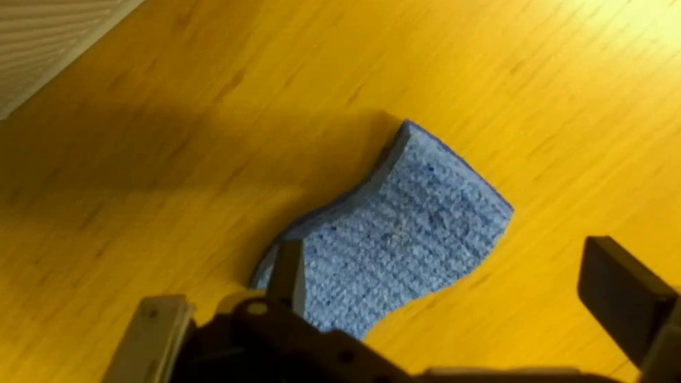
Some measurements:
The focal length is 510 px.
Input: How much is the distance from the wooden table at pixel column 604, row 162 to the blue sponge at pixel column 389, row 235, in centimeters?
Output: 10.4
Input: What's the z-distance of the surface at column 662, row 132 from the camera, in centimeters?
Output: 22.8
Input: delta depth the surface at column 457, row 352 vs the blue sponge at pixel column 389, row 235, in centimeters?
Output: 4.2
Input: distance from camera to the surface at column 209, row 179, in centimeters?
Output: 24.0
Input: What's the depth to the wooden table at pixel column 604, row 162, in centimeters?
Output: 23.2
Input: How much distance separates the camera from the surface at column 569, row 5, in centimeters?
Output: 21.0
